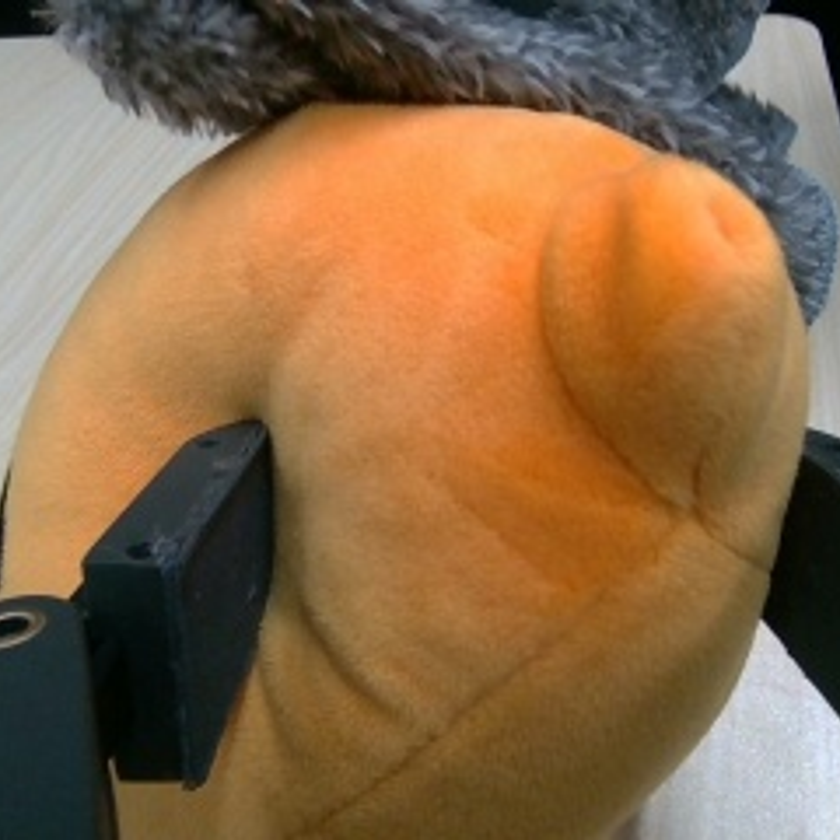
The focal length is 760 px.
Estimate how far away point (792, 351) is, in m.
0.073
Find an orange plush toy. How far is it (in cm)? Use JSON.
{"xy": [456, 285], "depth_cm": 8.7}
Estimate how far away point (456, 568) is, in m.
0.076
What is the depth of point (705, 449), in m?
0.071
